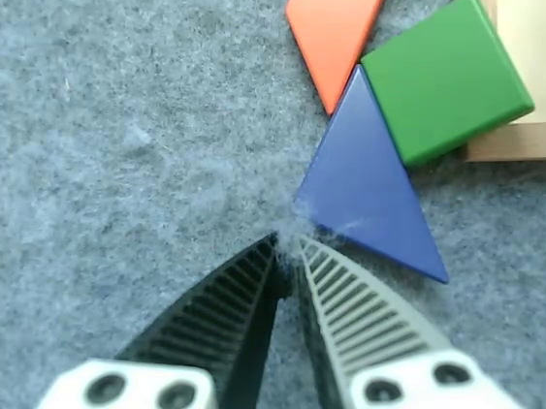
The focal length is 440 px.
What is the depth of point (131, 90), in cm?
13.8
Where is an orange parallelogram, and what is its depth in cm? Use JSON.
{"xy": [340, 1], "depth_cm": 12.6}
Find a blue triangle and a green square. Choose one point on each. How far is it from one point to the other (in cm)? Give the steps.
Blue triangle: pixel (373, 196), depth: about 12.0 cm
Green square: pixel (440, 79), depth: about 11.6 cm
Difference in the image plane: about 3.5 cm
Depth difference = 12.0 - 11.6 = 0.4 cm
Total distance = sqrt(difference in the image plane^2 + depth difference^2) = sqrt(3.5^2 + 0.4^2) = 3.5 cm
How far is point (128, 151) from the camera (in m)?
0.137
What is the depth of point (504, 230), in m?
0.128
